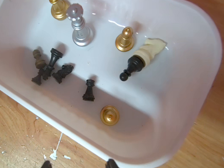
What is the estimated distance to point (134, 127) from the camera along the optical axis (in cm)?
20.8

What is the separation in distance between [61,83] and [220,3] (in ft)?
0.80

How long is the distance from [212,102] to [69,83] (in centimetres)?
19.2

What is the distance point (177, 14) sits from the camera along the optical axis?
17.0cm

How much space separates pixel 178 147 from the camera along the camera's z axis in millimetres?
143

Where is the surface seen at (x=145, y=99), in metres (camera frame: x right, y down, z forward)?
(0.043, 0.020, 0.211)

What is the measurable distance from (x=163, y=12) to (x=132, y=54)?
0.06 metres

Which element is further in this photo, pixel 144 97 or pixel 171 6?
pixel 144 97

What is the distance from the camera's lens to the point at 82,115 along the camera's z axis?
207 mm

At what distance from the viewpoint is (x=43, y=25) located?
0.22 metres

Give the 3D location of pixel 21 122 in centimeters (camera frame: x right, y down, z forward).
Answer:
(-14.3, 5.8, 20.2)

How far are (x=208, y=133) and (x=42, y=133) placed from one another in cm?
22.3

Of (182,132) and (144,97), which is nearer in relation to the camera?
(182,132)

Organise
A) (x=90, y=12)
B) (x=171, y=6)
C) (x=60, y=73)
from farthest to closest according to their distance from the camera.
1. (x=90, y=12)
2. (x=60, y=73)
3. (x=171, y=6)

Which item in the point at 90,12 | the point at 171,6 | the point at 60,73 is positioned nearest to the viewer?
the point at 171,6

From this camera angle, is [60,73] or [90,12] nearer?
[60,73]

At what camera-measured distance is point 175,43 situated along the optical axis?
0.680 feet

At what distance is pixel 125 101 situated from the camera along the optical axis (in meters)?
0.21

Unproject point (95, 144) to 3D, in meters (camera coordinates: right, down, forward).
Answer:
(-0.018, 0.058, 0.144)

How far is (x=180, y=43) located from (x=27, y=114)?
23.2 centimetres

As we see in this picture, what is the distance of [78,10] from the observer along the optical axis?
155mm

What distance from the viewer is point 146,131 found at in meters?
0.21

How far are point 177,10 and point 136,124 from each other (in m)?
0.13
